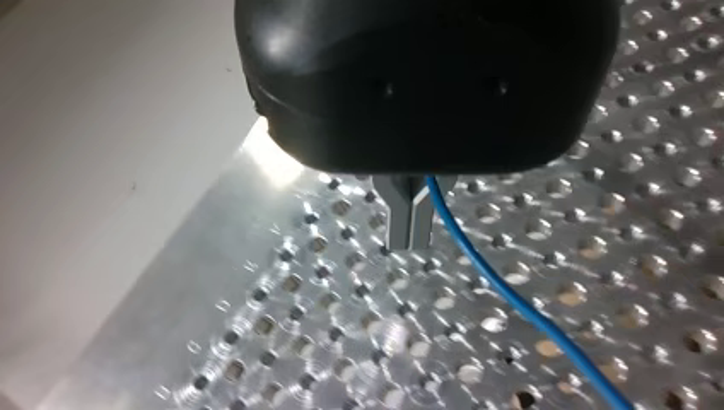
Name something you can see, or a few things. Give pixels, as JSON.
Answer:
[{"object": "blue cable", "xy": [513, 299]}]

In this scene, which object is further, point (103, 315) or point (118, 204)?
point (118, 204)

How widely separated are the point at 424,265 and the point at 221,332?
0.088 meters

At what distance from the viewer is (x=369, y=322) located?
200 millimetres

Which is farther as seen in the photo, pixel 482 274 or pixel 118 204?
pixel 118 204

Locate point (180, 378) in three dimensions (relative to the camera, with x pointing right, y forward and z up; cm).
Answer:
(-7.5, 20.9, -6.3)

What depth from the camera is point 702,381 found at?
16.0cm

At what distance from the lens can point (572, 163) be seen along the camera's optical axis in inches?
8.29

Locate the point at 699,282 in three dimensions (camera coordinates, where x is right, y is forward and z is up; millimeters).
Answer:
(111, 175, -21)

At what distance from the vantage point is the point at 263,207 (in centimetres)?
24.2

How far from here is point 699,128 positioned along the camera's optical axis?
0.203m

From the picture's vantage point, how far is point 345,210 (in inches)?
8.99

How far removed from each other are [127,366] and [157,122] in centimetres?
14.0

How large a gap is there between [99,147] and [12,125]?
0.085 m

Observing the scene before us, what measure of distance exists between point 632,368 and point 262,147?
187 mm

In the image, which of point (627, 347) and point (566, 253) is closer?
point (627, 347)

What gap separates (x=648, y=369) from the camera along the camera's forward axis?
16.6 cm

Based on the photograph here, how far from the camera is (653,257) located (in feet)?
0.602
